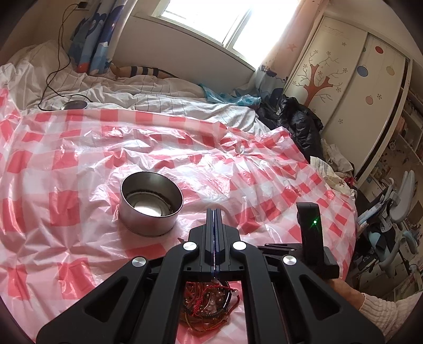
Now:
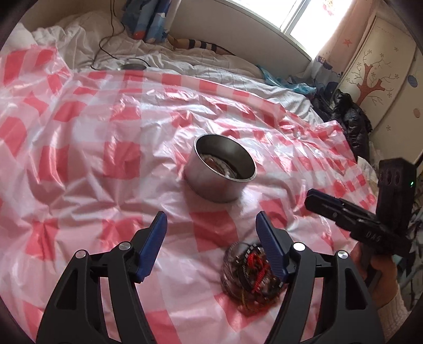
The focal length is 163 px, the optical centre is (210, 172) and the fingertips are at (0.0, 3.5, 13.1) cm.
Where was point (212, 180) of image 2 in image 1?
[140, 219]
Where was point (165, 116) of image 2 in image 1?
[99, 158]
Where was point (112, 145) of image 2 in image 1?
[55, 195]
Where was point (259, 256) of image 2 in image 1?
[194, 283]
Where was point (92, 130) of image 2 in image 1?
[38, 181]
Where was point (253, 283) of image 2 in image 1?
[194, 307]
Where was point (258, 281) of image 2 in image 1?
[197, 306]
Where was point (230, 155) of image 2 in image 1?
[160, 189]
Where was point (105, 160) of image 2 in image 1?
[50, 210]
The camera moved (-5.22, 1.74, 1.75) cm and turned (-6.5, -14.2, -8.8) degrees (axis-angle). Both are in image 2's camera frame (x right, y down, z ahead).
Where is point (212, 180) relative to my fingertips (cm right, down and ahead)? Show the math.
In image 1: (140, 219)
Lens distortion: too large to triangulate
Depth ≈ 20.1 cm
Right of the camera = (x - centre x) · depth / focal length = (212 - 210) · 20.1 / 163 = 0.2 cm
Down from the camera = (y - centre y) · depth / focal length = (180 - 172) · 20.1 / 163 = 1.0 cm
From the fingertips = (right, down, depth) - fingertips = (0.2, 1.0, 20.1) - (0.0, 3.5, 13.1) = (0.2, -2.5, 7.0) cm
Between the fingers? no
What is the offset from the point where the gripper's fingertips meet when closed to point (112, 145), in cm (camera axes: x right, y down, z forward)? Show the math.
In image 1: (55, 195)
Lens distortion: too large to triangulate
Depth ≈ 19.1 cm
Right of the camera ≈ -13.2 cm
Down from the camera ≈ -3.6 cm
From the fingertips = (right, down, depth) - fingertips = (-13.2, -3.6, 19.1) - (0.0, 3.5, 13.1) = (-13.2, -7.1, 6.0) cm
Between the fingers? no
